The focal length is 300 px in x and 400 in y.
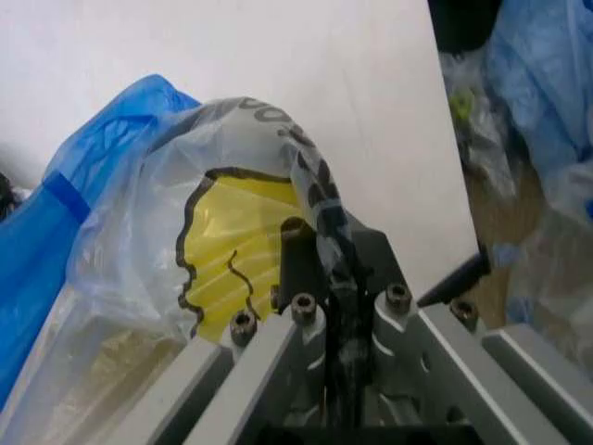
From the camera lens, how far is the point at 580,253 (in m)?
0.466

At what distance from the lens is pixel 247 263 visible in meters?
0.123

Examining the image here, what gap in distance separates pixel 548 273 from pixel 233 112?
1.969ft

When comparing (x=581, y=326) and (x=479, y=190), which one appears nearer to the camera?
(x=581, y=326)

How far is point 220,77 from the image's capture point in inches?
12.86

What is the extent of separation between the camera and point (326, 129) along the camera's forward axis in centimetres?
38.1

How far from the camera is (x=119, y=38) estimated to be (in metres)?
0.289

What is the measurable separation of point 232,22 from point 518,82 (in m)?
0.547

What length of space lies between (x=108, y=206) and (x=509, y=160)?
0.731 m

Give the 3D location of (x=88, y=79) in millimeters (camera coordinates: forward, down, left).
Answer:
(296, -109, 205)

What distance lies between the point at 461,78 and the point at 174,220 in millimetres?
667

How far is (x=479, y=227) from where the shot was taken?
629 mm

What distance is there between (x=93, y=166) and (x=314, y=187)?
108 millimetres

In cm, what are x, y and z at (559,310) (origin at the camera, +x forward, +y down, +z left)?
(46.9, 10.2, -42.2)

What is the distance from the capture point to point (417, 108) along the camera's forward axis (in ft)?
1.328

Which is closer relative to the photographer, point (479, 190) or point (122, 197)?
point (122, 197)

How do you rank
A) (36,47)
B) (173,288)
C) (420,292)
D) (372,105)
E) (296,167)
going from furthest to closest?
1. (420,292)
2. (372,105)
3. (36,47)
4. (173,288)
5. (296,167)

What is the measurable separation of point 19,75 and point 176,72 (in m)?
0.142

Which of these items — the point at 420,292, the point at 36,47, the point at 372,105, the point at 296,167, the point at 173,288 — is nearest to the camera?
the point at 296,167

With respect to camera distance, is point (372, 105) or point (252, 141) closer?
point (252, 141)

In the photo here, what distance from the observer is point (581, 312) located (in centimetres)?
44.4

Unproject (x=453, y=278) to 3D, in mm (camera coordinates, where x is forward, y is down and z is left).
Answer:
(566, 77, -305)

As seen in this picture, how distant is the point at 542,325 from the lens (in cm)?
48.1
